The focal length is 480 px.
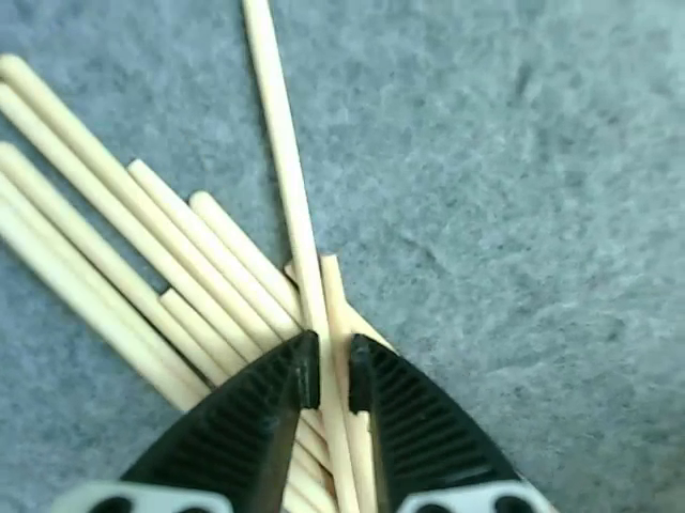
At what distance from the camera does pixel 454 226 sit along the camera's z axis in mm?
119

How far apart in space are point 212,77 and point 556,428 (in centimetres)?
13.2

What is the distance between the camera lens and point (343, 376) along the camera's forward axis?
0.125 meters

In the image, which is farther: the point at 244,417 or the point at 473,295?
the point at 473,295

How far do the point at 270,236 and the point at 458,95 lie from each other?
2.18 inches

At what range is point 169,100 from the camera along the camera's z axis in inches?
4.26

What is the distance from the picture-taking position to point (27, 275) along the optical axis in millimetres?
121

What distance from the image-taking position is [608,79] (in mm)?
107

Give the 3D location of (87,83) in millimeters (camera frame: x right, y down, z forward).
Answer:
(-59, -38, 107)

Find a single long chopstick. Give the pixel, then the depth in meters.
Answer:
(284,160), 0.112 meters

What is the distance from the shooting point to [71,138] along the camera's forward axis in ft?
0.358

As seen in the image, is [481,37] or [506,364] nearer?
[481,37]

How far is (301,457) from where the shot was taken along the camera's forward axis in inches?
5.26

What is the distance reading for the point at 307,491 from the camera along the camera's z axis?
0.442 ft

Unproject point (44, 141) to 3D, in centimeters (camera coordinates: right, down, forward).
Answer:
(-7.0, -2.6, 10.9)

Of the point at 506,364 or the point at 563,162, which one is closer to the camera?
the point at 563,162

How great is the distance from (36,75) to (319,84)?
62 mm

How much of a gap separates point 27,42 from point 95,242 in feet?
0.150
